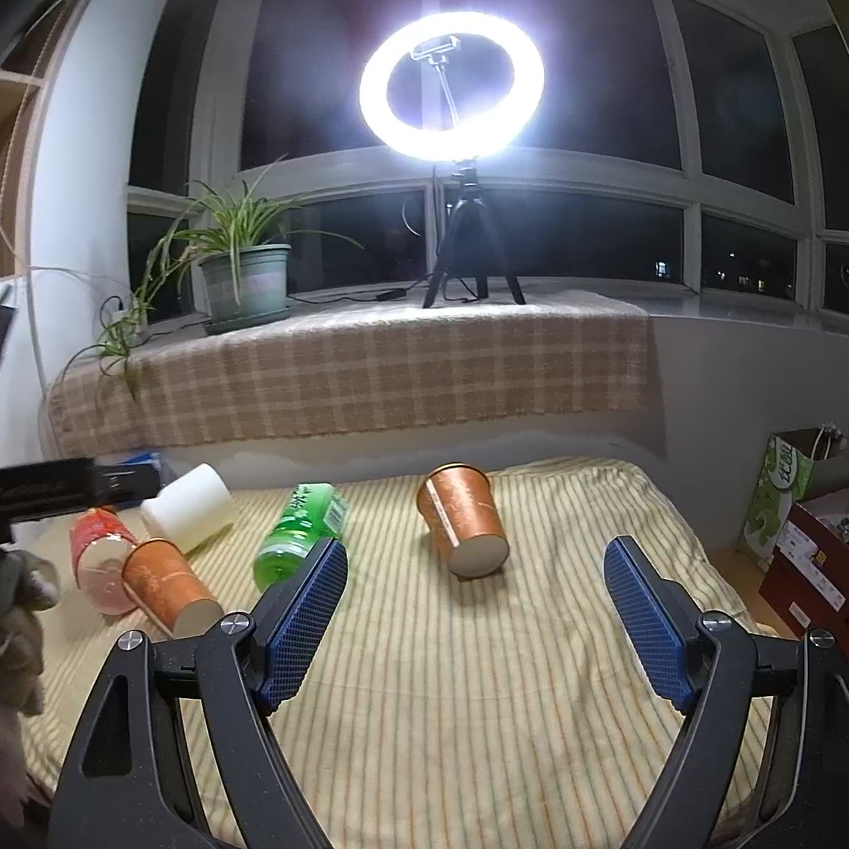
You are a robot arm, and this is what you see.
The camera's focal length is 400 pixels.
**If the photo were cut vertically halfway between the cup and the green bottle at (315, 511), would the green bottle at (315, 511) be on the right or left piece?**
left

**If this photo were flipped left-to-right, would the green bottle at (315, 511) appear to the right or left of the cup?**
right

